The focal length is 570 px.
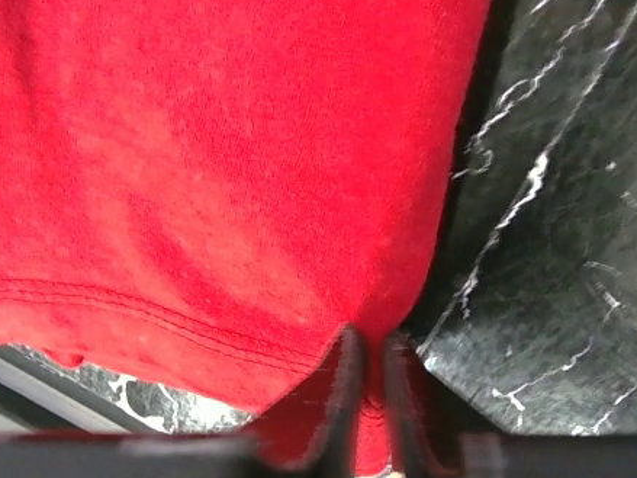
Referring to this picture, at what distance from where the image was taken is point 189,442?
0.038 meters

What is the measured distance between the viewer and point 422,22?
0.346 ft

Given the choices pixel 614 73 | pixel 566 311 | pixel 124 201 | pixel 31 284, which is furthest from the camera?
pixel 31 284

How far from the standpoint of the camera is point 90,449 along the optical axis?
3.5cm

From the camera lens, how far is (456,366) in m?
0.146

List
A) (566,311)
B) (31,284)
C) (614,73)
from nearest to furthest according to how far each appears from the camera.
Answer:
(614,73) < (566,311) < (31,284)

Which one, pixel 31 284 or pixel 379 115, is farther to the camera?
pixel 31 284

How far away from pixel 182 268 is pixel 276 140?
0.155 feet

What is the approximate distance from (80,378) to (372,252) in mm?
139

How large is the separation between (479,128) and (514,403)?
0.240ft

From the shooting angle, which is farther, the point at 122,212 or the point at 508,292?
the point at 122,212

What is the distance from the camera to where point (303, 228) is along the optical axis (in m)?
0.133

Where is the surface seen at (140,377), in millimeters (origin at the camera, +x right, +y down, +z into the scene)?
(-56, 44, 185)

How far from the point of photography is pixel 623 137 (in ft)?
0.348

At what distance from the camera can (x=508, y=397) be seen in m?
0.143

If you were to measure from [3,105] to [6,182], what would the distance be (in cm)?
2.1

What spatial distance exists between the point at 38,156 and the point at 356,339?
97 mm

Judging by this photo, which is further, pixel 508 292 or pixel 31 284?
pixel 31 284

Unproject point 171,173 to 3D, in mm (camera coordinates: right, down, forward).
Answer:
(-35, -16, 142)

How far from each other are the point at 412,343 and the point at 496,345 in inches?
0.86

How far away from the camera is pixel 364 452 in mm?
150

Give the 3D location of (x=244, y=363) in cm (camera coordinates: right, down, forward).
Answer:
(-2.0, 3.5, 16.0)

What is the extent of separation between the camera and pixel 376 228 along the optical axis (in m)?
0.127
